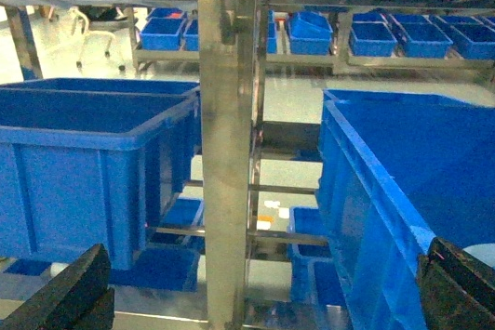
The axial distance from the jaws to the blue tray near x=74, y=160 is 289mm.
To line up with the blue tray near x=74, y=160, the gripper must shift left.
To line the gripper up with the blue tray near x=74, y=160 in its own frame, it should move 184mm left and 128mm down.
